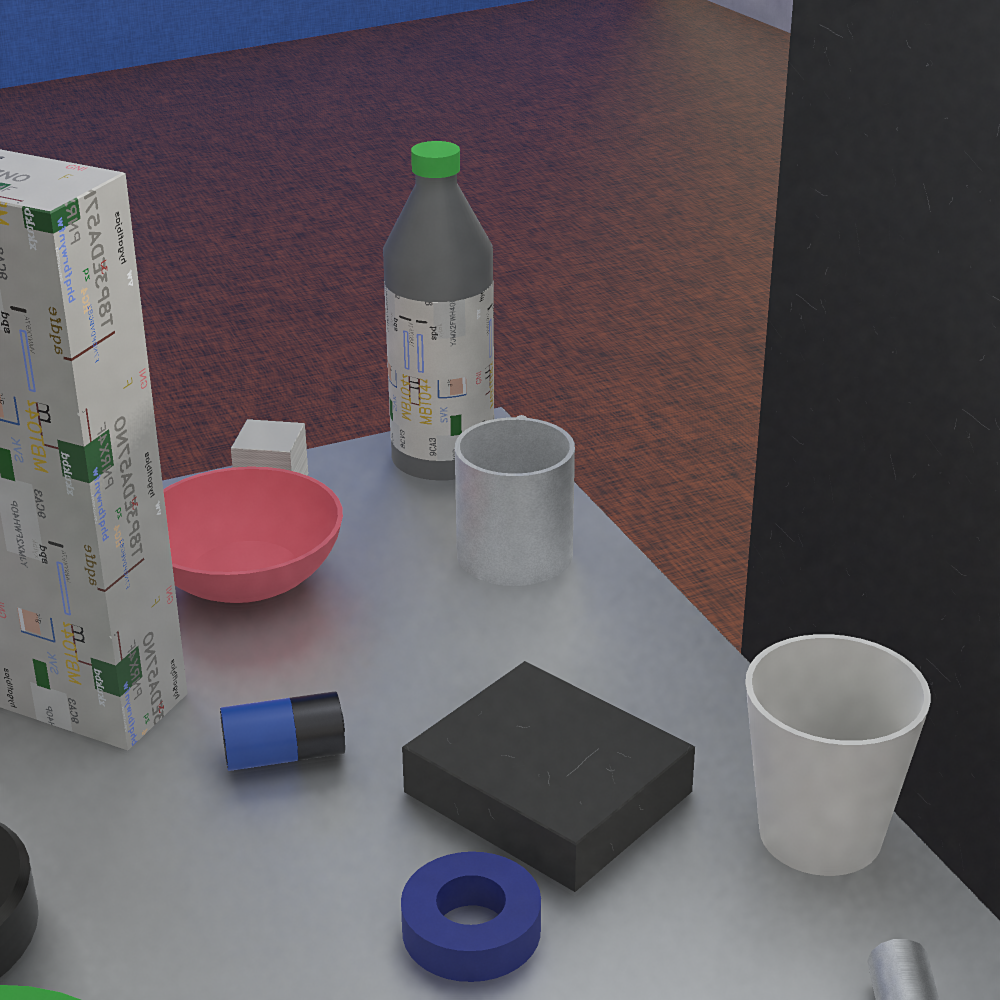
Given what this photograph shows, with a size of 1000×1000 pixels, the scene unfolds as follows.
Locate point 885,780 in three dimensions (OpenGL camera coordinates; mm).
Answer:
(177, -129, -816)

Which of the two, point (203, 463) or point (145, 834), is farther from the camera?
point (203, 463)

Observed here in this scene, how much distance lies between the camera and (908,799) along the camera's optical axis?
130.7 cm

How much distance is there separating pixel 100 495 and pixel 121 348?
0.237ft

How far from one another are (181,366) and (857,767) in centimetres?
199.9

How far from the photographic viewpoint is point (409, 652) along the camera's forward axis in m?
1.009

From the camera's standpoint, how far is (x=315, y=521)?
1.090m

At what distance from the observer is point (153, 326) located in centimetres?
278.9

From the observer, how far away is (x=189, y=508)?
109.6cm

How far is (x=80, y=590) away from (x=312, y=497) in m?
0.231

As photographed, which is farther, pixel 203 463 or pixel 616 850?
pixel 203 463

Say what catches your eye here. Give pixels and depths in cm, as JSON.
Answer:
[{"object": "bowl", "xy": [249, 531], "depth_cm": 110.5}]

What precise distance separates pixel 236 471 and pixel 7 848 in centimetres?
34.4

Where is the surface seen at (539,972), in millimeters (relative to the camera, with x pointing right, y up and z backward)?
(18, -213, -798)

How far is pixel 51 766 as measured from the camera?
924 mm

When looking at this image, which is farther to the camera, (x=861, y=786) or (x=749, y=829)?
(x=749, y=829)

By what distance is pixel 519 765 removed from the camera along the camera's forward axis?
2.868 feet

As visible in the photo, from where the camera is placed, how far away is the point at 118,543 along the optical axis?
0.882 m
